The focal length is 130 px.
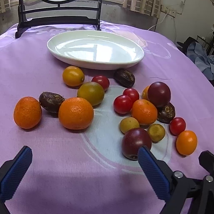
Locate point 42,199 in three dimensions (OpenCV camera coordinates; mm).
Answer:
(-66, 102, 101)

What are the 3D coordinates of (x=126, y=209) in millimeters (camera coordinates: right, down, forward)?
(28, 116, 112)

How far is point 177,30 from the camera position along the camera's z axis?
1.070 metres

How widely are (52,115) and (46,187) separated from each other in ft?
0.339

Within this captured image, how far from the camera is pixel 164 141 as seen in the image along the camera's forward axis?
187 mm

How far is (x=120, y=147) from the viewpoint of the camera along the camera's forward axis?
166 mm

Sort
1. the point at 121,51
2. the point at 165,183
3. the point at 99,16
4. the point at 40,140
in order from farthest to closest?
the point at 99,16 > the point at 121,51 > the point at 40,140 > the point at 165,183

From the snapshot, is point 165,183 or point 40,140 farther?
point 40,140

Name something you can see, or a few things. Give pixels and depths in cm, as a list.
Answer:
- white oval plate (128, 62): 24.5 cm

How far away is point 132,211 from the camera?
112 mm

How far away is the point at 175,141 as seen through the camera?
0.628ft

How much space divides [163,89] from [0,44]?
51.8 cm

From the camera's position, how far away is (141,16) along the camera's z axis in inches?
38.17

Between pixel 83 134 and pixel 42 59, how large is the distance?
8.82 inches

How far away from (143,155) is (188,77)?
39.2 centimetres

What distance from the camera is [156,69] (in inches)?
13.56

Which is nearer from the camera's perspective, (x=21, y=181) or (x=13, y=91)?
(x=21, y=181)

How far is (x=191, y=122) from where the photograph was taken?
9.06 inches
